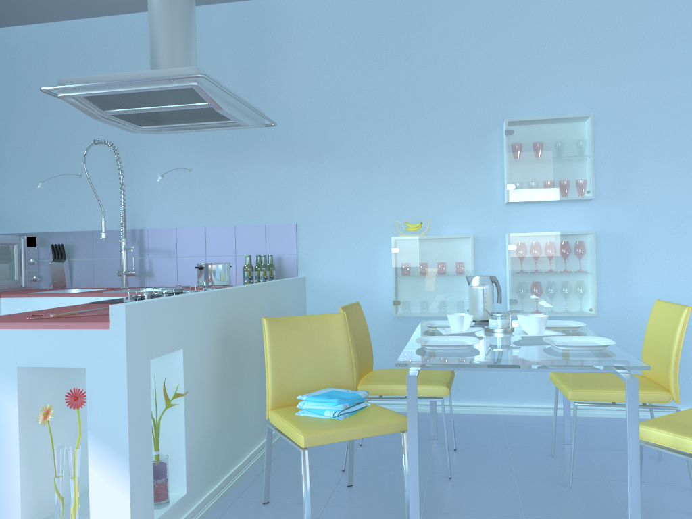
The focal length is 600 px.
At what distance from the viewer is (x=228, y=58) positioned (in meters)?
3.71

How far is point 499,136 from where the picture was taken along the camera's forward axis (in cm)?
340

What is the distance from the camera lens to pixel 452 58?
3.44 metres

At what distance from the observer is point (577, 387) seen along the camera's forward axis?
2.36 metres

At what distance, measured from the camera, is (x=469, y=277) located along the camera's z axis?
2.82 m

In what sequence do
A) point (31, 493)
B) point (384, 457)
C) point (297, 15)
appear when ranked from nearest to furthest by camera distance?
point (31, 493) → point (384, 457) → point (297, 15)

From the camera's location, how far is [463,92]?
135 inches

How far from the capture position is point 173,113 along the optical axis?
2.63m

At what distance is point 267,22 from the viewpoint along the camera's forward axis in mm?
3655

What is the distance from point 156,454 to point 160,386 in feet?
0.75

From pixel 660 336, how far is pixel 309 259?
1932mm

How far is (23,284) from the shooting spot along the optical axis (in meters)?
3.81

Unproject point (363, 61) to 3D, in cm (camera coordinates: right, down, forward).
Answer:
(10, -117, 354)

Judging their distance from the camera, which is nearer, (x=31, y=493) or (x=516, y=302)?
(x=31, y=493)

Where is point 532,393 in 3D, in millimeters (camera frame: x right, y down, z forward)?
(1051, 757, 3382)

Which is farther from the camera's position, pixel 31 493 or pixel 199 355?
pixel 199 355

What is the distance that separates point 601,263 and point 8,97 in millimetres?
3894

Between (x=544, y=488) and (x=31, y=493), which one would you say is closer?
(x=31, y=493)

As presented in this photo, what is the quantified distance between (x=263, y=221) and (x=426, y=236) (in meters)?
1.02

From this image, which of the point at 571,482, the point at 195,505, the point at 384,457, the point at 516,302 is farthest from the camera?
the point at 516,302

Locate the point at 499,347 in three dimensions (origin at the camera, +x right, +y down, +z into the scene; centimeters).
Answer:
(54, 31, 209)

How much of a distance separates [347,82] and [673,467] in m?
2.58

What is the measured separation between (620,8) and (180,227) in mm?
2846
